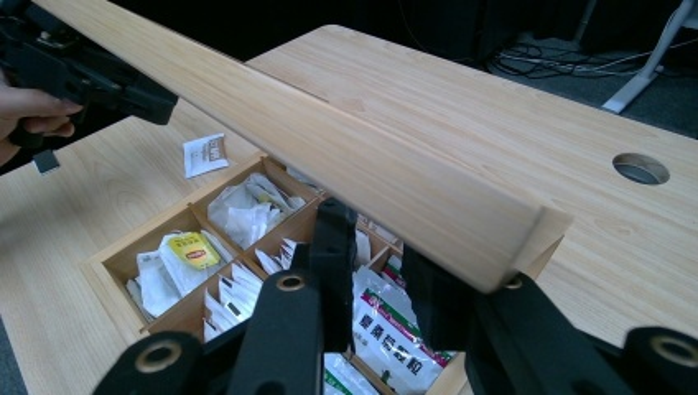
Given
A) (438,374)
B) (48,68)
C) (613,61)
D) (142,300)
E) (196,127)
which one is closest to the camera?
(438,374)

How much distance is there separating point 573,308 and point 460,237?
0.267 meters

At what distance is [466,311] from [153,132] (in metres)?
0.491

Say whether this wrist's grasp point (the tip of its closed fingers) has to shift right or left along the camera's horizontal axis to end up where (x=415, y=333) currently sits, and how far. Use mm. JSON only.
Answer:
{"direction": "right", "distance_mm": 27}

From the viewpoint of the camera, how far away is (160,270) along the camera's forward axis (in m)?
0.245

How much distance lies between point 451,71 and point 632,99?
1450mm

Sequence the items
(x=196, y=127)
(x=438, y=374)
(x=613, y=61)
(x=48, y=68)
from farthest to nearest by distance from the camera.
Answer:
(x=613, y=61)
(x=196, y=127)
(x=48, y=68)
(x=438, y=374)

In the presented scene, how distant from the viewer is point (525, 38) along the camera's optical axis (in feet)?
6.575

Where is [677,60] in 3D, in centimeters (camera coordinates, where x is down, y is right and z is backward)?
(-66.6, 158.4, -170.8)

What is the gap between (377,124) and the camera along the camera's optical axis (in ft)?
1.458

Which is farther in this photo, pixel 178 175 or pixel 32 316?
pixel 178 175

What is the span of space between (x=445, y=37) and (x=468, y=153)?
1672 millimetres

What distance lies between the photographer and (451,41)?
1.822m

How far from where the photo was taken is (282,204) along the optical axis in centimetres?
26.9

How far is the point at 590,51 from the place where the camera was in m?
1.864

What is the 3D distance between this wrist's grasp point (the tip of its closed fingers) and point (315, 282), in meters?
0.043

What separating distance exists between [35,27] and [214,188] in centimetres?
19.5

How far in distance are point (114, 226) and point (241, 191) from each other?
17.3cm

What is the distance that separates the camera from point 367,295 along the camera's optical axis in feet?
0.676

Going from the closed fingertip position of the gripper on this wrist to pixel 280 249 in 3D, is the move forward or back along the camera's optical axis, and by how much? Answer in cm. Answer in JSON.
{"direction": "forward", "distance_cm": 13.6}

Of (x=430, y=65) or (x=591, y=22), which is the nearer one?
(x=430, y=65)

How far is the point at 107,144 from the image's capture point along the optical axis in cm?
45.6

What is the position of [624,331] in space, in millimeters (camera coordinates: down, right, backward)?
(96, 200, -256)

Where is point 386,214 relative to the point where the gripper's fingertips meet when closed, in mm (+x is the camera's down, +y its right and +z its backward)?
(-5, -2, 42)

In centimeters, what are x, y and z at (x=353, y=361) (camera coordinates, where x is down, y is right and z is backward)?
(8.6, 0.3, -18.7)

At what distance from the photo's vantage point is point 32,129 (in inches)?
12.45

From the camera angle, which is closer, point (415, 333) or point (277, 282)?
point (277, 282)
